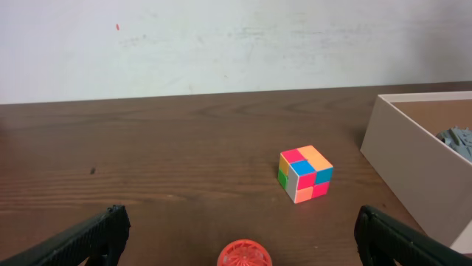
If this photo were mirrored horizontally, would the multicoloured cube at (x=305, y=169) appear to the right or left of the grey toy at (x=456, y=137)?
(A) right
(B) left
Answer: A
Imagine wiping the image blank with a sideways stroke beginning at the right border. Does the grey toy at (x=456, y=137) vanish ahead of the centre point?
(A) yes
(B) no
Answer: A
